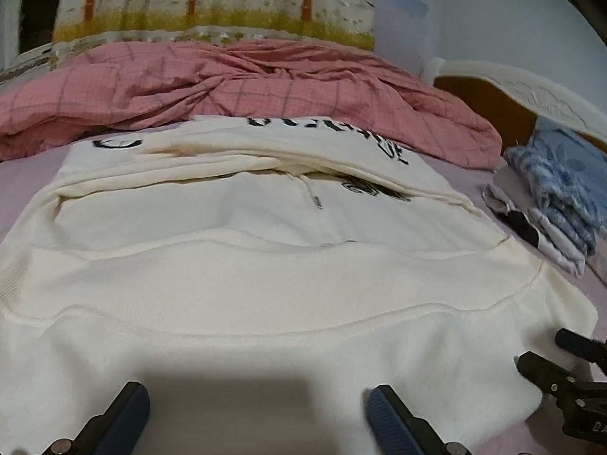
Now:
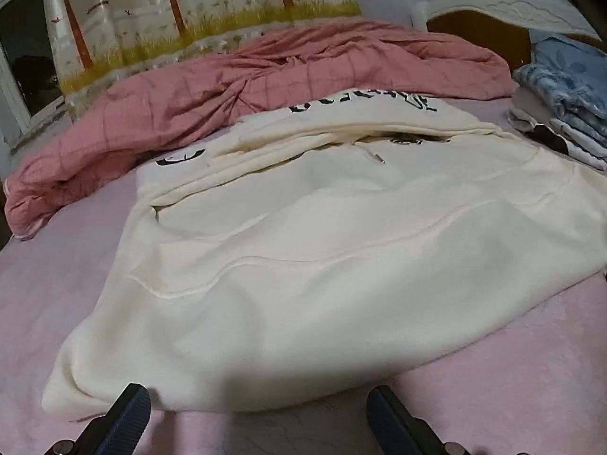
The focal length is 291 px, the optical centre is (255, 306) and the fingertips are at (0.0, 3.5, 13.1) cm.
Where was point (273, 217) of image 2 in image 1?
[152, 250]
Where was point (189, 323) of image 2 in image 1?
[16, 368]
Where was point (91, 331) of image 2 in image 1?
out of view
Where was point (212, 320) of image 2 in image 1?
[33, 376]
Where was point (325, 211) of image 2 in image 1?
[210, 262]
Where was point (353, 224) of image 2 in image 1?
[237, 289]
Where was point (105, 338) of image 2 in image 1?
out of view
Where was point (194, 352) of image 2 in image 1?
[4, 411]
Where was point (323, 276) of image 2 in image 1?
[172, 359]
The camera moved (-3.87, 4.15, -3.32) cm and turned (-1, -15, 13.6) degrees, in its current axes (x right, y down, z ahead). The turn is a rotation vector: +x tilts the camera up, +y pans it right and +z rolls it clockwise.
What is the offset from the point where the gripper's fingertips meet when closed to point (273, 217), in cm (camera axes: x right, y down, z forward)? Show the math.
Match in image 1: (152, 250)
Lens distortion: too large to triangulate
Depth by eye: about 20.5 cm
Right of the camera: about 1.3 cm
Down from the camera: about -6.5 cm
Offset = (right, down, depth) - fingertips = (1.3, -6.5, 20.5) - (0.0, 3.5, 13.1) = (1.3, -10.0, 7.4) cm
Is that point where the fingertips would close? no
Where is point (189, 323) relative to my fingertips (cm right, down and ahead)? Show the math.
Match in image 1: (16, 368)
Lens distortion: too large to triangulate
Depth by eye: about 16.0 cm
Right of the camera = (x - centre x) * depth / focal length = (189 - 255) * 16.0 / 291 = -3.6 cm
Down from the camera = (y - centre y) * depth / focal length = (323 - 306) * 16.0 / 291 = 0.9 cm
Offset = (right, down, depth) - fingertips = (-3.6, 0.9, 16.0) - (0.0, 3.5, 13.1) = (-3.6, -2.6, 2.9) cm
Is that point where the fingertips would close? no
